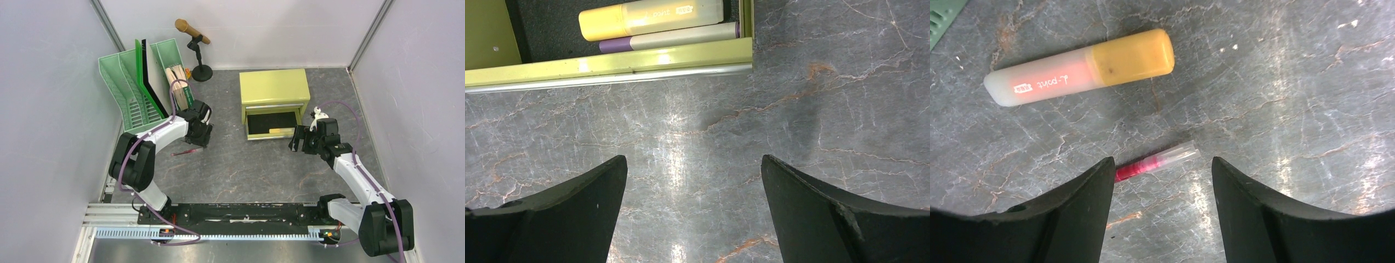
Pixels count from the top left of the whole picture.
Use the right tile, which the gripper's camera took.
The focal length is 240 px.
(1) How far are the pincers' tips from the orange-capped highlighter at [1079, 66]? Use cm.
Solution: 7.4
